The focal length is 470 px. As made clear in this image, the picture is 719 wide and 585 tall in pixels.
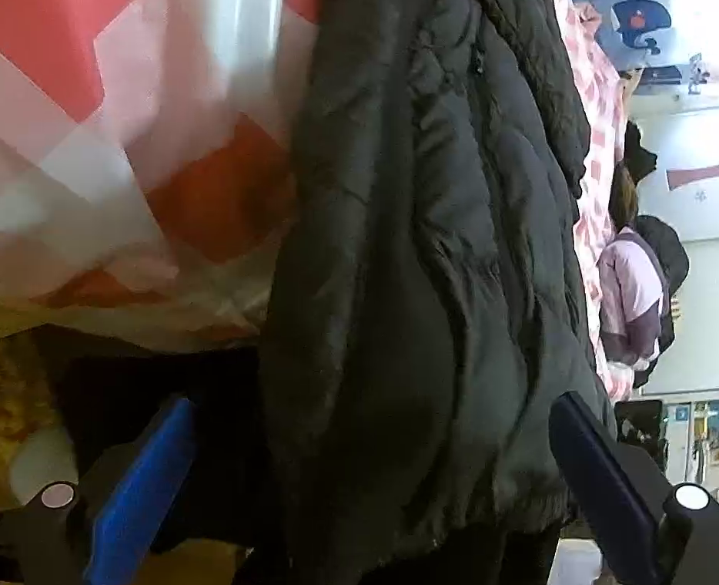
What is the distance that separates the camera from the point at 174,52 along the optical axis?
126 mm

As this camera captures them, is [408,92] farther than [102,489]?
Yes

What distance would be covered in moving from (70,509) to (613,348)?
1217 mm

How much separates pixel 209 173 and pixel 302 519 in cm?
12.0

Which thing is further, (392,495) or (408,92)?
(408,92)

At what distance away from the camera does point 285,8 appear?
149mm

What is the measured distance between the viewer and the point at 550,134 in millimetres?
395

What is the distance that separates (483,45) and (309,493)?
26.3 cm

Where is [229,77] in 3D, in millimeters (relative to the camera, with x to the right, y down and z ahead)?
(-43, -70, 141)

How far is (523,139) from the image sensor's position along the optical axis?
9.98 inches

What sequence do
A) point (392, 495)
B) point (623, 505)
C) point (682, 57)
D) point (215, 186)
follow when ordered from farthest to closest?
1. point (682, 57)
2. point (215, 186)
3. point (392, 495)
4. point (623, 505)

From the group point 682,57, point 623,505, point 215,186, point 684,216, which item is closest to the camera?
point 623,505

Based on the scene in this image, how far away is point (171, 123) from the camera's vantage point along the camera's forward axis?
0.140 metres

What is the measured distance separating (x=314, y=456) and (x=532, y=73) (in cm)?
32.8

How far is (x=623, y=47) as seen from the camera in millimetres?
1424

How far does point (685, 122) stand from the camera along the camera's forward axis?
68.40 inches

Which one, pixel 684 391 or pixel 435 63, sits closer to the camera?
pixel 435 63

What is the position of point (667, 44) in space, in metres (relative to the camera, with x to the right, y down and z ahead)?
(1.151, -0.913, 1.328)

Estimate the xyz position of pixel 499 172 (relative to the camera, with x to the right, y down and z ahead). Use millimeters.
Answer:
(69, -59, 222)

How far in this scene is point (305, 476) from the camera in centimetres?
13.2

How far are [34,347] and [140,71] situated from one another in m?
0.415

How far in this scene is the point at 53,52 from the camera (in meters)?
0.097

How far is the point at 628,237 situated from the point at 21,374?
54.30 inches
